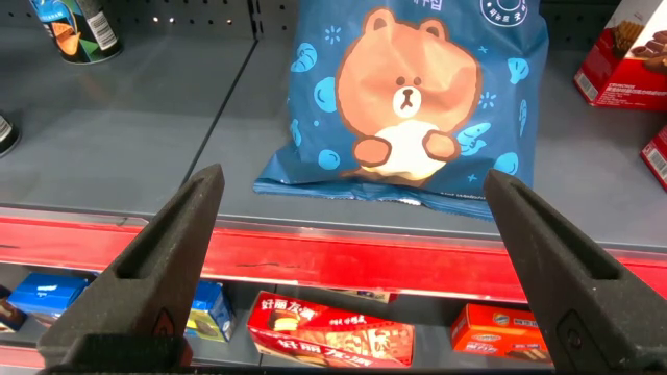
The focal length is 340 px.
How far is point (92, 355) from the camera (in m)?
0.06
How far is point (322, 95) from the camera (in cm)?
18.4
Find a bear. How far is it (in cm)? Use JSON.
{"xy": [409, 77], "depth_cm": 17.2}
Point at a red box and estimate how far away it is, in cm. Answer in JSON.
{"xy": [318, 334], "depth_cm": 45.2}
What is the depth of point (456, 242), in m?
0.20
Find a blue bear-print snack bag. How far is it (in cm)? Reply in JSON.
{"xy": [413, 102], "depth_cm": 17.6}
